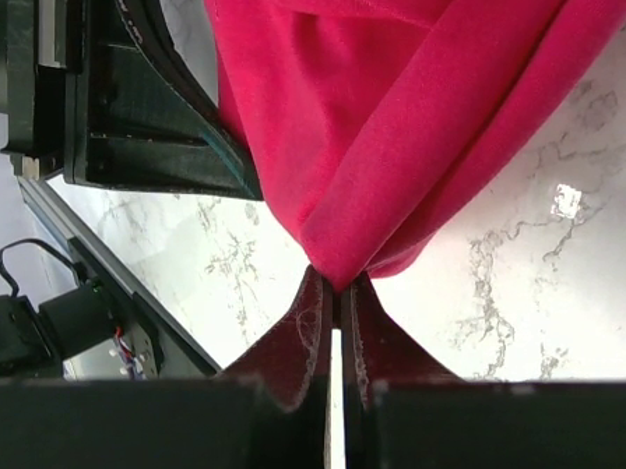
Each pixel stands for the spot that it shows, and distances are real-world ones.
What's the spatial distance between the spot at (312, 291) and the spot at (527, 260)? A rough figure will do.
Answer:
Roughly 8 centimetres.
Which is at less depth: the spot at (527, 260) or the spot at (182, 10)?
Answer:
That's the spot at (527, 260).
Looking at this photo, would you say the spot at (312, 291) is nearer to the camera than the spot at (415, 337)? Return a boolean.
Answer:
true
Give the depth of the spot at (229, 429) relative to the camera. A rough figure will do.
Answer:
Depth: 3 centimetres.
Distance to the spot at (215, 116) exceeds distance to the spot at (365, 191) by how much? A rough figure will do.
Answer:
Roughly 12 centimetres.
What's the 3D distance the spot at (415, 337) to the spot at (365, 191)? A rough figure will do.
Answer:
I'd say 12 centimetres.
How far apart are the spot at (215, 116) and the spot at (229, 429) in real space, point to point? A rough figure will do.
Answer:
Just about 22 centimetres.
